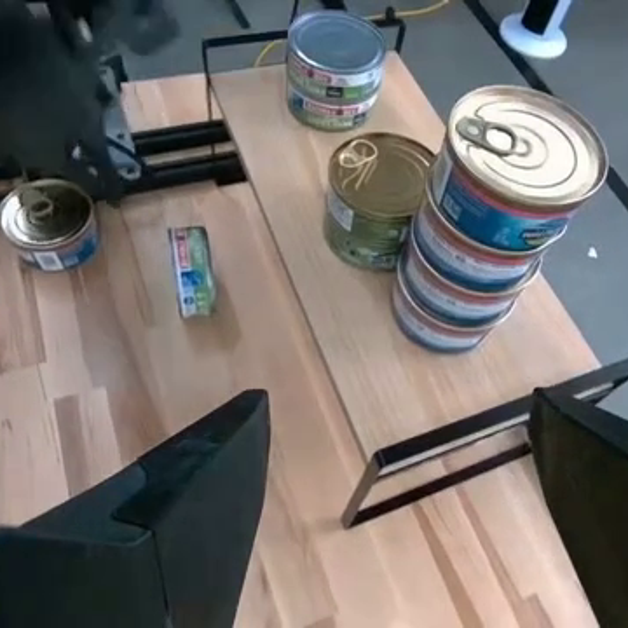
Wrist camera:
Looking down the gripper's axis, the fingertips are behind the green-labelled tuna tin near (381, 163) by 33 centimeters.
